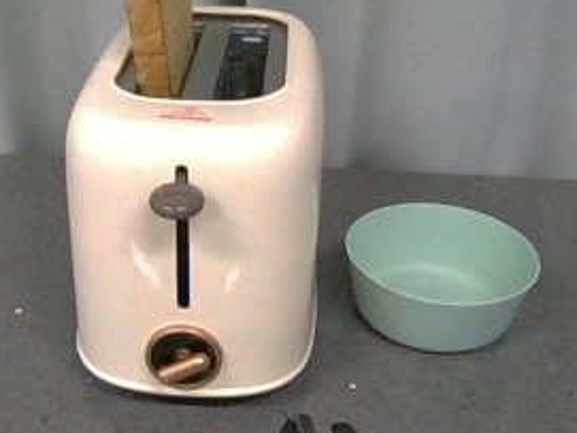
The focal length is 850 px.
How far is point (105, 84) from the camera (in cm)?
42.7
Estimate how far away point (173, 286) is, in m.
0.41
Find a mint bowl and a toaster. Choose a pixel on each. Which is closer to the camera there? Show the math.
Mint bowl: pixel (441, 276), depth: about 58.2 cm
Toaster: pixel (196, 186), depth: about 37.9 cm
Compare the depths: 37.9 < 58.2
Answer: toaster
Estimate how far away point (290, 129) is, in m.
0.39
